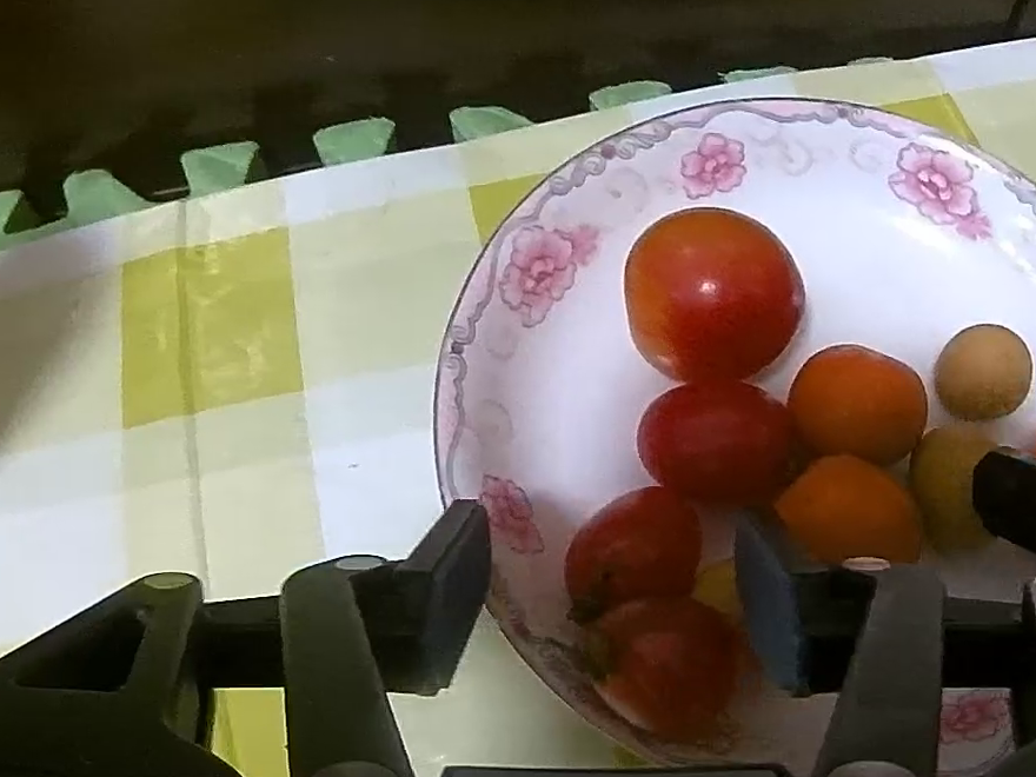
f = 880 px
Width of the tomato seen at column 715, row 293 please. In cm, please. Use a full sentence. Side to side, the width of the tomato seen at column 715, row 293 is about 4.2 cm.
